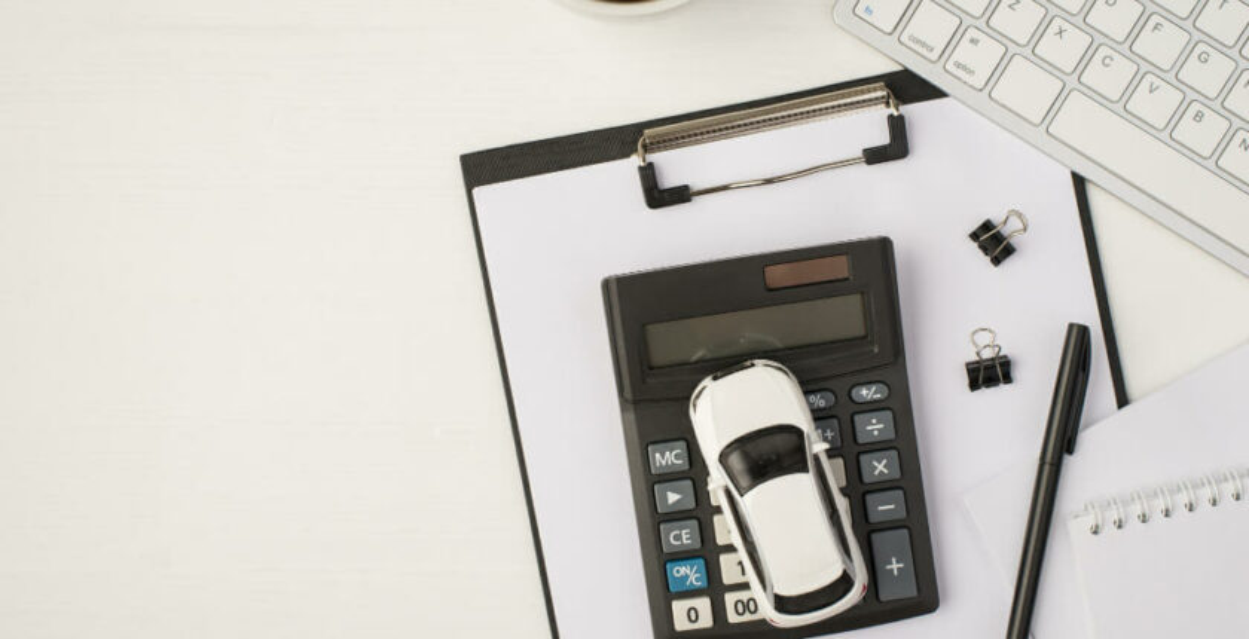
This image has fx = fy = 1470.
depth reading for the black clipboard clip at pixel (x=767, y=124): 54.7 cm
depth of the calculator display screen: 52.5 cm
distance camera to the white toy car: 49.2 cm
the pen clip at pixel (x=1078, y=397) distance from viewpoint: 53.7 cm
